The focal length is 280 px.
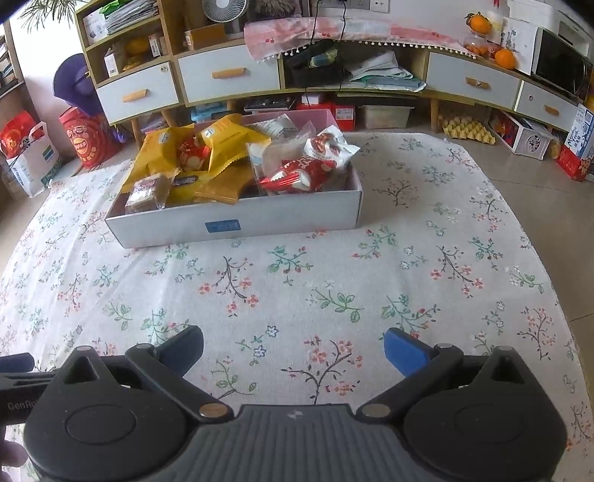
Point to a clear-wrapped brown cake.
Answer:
(146, 191)

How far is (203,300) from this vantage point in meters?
0.217

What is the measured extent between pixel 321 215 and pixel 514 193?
98.4 cm

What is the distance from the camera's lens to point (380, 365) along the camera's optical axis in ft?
0.569

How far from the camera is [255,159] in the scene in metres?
0.253

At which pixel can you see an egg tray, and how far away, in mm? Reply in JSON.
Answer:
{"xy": [466, 129], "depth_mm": 1033}

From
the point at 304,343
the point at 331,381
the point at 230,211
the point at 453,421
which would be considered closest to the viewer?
the point at 453,421

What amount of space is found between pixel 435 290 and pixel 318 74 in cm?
91.3

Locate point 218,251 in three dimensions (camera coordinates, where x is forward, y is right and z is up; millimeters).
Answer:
(251, -73, -9)

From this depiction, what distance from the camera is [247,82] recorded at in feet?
2.923

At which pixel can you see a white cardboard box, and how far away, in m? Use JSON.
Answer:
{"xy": [236, 223], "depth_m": 0.246}

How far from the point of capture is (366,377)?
0.554 ft

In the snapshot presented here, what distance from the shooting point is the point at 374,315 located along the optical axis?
0.200 metres

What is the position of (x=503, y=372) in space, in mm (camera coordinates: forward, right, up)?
(64, 68, -41)

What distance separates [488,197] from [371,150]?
0.557ft

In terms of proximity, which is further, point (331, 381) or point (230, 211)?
point (230, 211)

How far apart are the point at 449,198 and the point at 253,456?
12.81 inches

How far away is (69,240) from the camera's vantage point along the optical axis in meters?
0.294

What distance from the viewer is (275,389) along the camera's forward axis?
0.550 ft

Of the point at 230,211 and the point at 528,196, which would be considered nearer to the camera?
the point at 230,211

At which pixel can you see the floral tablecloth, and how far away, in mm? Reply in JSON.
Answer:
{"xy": [408, 260], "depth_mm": 233}
